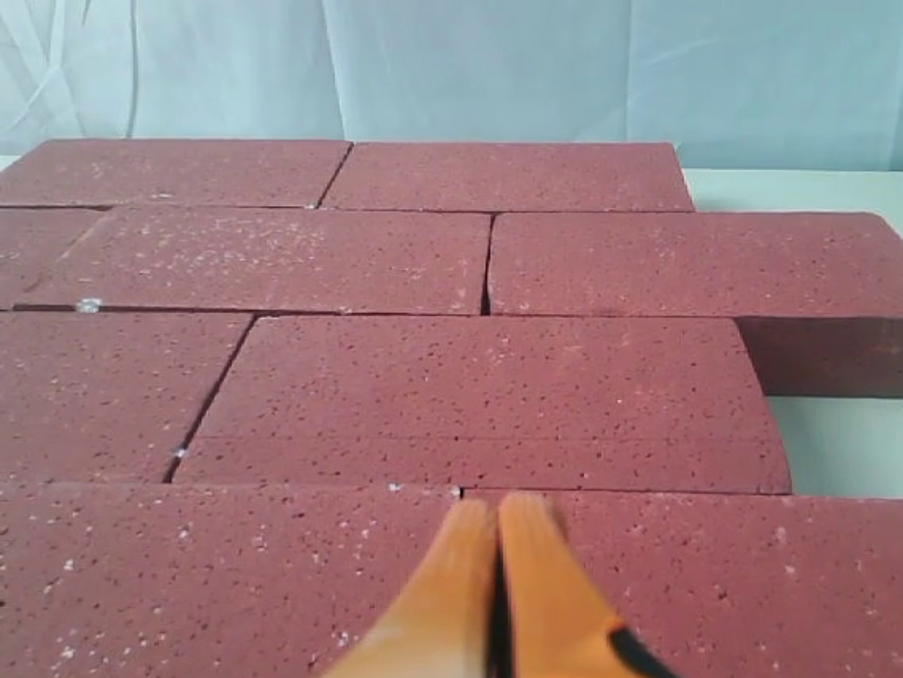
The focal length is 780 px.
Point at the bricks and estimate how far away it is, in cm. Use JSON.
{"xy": [478, 399], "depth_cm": 33.7}
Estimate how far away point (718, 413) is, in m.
0.33
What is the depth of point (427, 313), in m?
0.39
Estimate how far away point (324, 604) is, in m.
0.25
